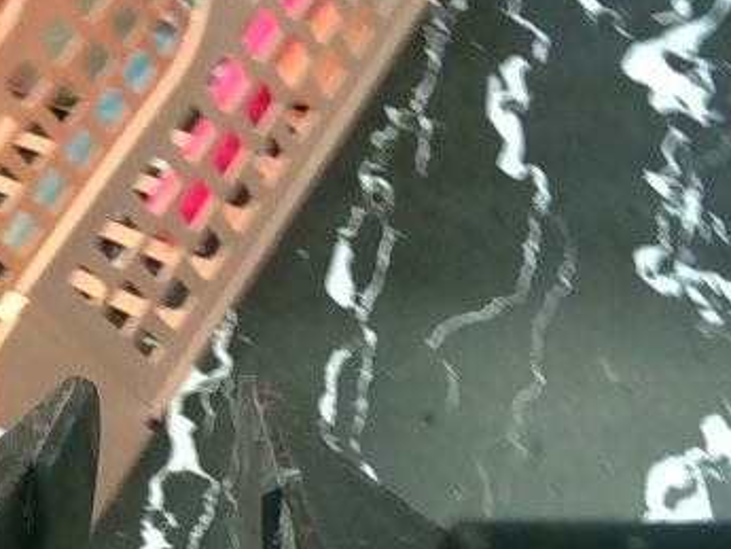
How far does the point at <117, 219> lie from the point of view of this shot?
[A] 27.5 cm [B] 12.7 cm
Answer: A
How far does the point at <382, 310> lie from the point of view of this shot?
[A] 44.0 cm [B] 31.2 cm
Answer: B
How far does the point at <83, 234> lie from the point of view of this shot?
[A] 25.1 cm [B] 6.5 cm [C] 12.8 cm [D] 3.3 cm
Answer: A
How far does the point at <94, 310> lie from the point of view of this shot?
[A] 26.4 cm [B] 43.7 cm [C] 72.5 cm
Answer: A
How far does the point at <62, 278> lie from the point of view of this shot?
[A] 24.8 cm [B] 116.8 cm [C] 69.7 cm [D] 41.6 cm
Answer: A
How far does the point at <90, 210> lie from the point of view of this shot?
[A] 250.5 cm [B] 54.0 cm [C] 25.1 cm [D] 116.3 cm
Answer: C
